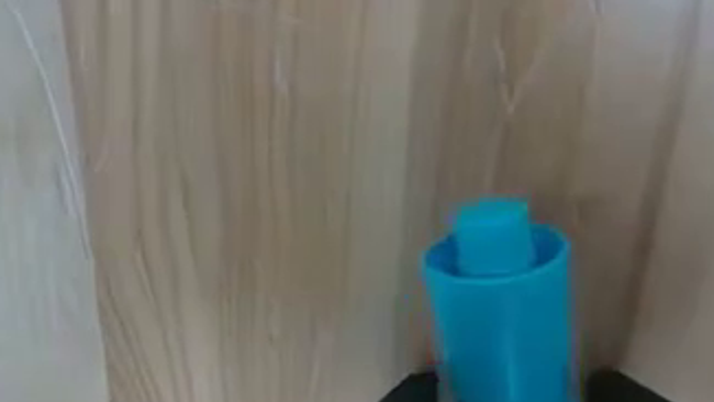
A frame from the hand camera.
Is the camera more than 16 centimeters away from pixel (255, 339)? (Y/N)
N.
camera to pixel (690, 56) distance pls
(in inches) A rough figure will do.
I'd say 3 inches.
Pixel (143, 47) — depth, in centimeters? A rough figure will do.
Roughly 10 centimeters.
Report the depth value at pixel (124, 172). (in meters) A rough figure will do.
Somewhere near 0.10 meters.
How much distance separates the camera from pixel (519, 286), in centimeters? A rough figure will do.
The depth is 8 centimeters.
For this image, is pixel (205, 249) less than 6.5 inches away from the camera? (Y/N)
Y.
